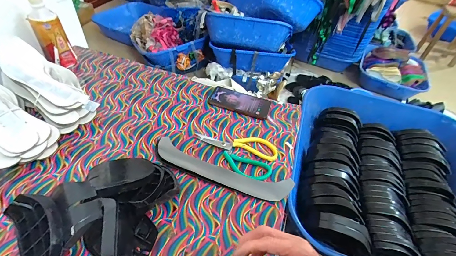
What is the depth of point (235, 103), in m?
0.644
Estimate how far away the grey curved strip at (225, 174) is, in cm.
49.2
